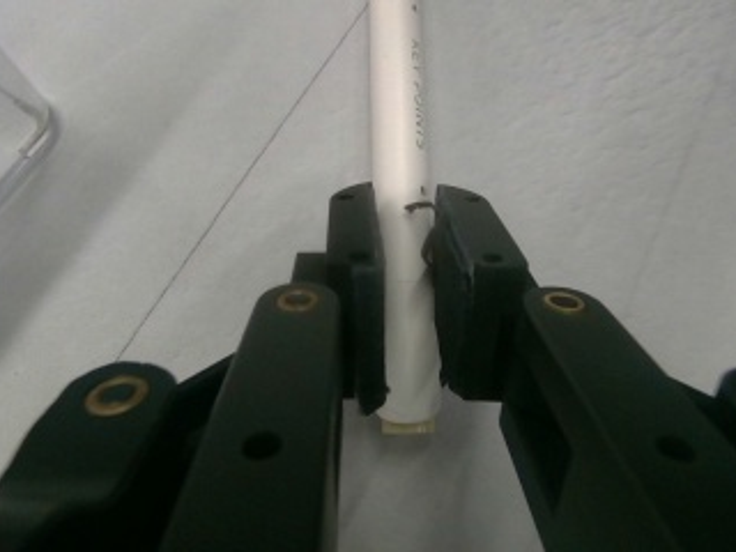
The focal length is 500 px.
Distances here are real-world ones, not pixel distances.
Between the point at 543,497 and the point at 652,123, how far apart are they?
106 millimetres

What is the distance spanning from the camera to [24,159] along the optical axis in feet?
0.362

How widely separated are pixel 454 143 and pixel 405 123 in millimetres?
21

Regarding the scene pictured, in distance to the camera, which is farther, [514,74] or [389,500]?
[514,74]

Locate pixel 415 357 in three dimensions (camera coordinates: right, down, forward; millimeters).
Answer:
(8, 14, 88)

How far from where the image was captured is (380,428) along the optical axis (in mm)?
103

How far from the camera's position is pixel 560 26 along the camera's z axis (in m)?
0.134

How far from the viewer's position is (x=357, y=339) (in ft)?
0.263

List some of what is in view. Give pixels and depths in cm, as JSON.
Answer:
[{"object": "white pen", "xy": [396, 173], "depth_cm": 9.9}]

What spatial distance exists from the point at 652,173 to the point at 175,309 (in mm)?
118

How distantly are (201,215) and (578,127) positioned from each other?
0.311 ft

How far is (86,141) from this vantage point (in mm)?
113

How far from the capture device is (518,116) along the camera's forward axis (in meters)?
0.125

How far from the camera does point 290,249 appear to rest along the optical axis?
0.364 ft

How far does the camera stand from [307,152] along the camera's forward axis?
0.384 ft

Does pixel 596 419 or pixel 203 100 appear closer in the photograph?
pixel 596 419

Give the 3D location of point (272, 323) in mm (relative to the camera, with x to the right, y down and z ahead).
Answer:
(-13, 7, 69)
